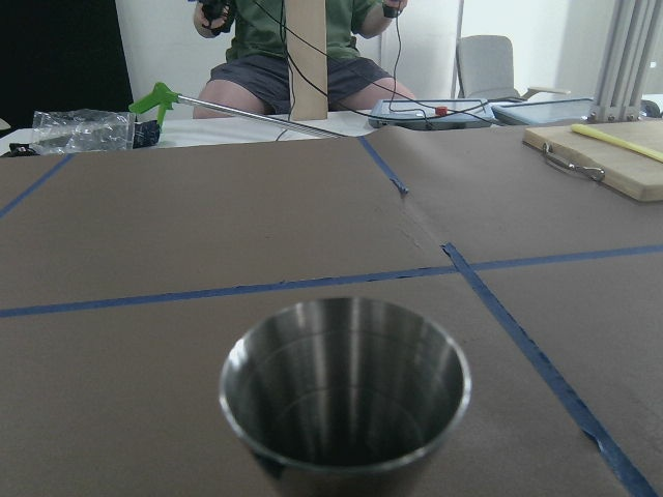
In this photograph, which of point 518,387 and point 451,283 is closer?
point 518,387

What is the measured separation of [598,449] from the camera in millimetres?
215

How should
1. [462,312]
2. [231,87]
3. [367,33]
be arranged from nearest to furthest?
[462,312], [231,87], [367,33]

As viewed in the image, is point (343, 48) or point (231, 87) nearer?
point (231, 87)

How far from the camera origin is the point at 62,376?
0.880 feet

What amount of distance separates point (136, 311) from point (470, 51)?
2.156 meters

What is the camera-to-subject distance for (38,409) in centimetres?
24.7

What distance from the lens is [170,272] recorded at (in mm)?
367

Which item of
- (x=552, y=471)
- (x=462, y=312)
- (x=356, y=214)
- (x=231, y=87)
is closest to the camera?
(x=552, y=471)

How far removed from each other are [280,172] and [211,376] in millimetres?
347

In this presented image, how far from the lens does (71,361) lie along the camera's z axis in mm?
279

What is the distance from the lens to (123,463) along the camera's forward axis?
216mm

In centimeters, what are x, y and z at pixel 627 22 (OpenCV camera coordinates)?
(39.7, -30.8, 64.3)

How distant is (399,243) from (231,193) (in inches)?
8.12

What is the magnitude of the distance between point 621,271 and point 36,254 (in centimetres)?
45.9

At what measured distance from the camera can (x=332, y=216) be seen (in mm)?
451

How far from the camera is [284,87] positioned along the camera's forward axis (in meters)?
1.527

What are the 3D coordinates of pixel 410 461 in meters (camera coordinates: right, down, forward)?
(0.026, 0.069, 0.159)

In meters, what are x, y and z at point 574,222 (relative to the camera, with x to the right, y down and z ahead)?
(0.214, -0.026, 0.426)

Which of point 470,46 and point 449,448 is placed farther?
point 470,46

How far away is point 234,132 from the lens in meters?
1.179

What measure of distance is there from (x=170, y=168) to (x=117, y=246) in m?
0.212

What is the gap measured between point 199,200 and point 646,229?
416 millimetres
